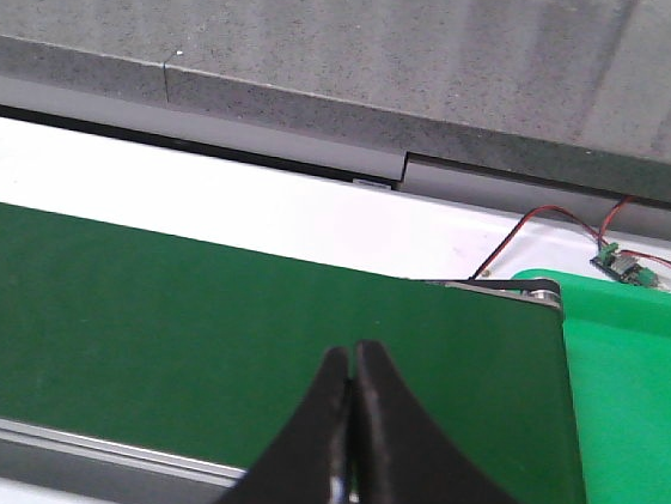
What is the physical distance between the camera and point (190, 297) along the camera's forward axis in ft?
1.199

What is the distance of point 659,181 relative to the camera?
0.500 meters

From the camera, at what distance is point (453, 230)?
1.789 feet

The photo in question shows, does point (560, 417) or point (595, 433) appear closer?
point (560, 417)

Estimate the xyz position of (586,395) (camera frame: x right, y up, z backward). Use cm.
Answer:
(17.8, -10.1, -42.0)

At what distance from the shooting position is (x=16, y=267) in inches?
14.55

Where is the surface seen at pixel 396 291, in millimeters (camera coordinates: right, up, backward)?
(40, -26, -385)

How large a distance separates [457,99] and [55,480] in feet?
1.392

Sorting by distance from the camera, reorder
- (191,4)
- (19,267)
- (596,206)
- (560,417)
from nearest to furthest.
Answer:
(560,417) < (19,267) < (596,206) < (191,4)

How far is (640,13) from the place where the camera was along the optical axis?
75.6 centimetres

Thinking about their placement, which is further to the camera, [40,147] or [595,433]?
[40,147]

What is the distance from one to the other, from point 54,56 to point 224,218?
21.3cm

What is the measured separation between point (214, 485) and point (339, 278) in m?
0.145

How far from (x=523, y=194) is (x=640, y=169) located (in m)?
0.102

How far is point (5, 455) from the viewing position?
0.324 meters

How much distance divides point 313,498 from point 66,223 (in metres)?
0.382

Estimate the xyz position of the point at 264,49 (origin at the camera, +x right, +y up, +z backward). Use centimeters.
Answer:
(-6.8, 19.6, -56.7)

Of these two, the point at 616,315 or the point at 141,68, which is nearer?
the point at 616,315

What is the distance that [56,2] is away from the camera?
594 millimetres

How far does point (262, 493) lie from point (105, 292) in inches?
12.67

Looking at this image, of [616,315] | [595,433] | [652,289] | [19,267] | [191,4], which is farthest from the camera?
[191,4]

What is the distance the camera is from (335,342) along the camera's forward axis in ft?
1.151

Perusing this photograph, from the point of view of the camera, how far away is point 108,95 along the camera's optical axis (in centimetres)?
55.3
